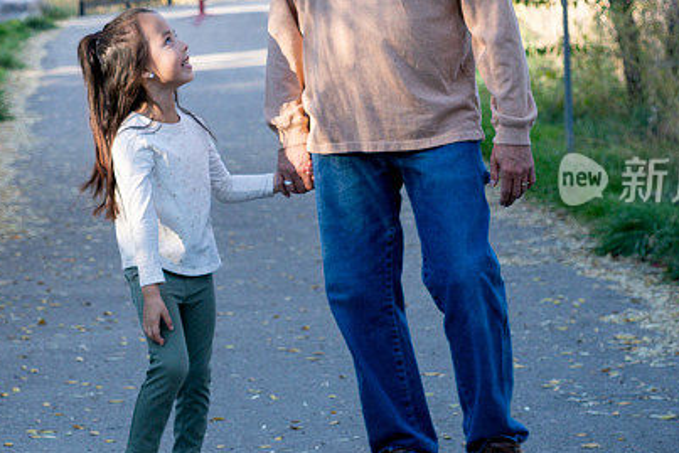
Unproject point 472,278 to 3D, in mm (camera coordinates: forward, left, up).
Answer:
(4212, -364, -143)

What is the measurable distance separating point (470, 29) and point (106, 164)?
1126mm

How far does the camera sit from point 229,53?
20963 mm

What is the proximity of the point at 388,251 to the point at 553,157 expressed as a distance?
21.3 ft

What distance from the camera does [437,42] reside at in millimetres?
4202

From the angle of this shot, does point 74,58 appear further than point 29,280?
Yes

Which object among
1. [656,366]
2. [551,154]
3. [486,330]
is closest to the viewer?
[486,330]

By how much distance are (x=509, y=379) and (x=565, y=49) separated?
6.62 m

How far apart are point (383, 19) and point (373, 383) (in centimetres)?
105

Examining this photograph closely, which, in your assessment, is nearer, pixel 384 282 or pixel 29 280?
pixel 384 282

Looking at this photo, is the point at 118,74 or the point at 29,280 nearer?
the point at 118,74

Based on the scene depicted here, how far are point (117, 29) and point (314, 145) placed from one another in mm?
662

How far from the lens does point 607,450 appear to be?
16.2 feet

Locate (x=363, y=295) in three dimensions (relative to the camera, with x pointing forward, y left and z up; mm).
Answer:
(4385, -67, -197)

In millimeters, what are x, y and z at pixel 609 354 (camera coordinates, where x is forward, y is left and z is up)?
(6286, -1093, -519)

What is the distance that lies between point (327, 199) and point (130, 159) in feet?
1.89

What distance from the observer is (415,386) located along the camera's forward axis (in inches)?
176

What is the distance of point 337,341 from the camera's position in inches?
264

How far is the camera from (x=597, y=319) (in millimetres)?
6920

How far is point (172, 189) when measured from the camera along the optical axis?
14.3 feet

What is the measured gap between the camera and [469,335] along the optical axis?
425 centimetres

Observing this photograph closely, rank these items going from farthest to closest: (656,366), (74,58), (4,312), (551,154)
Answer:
(74,58) > (551,154) > (4,312) > (656,366)

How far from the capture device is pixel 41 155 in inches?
505
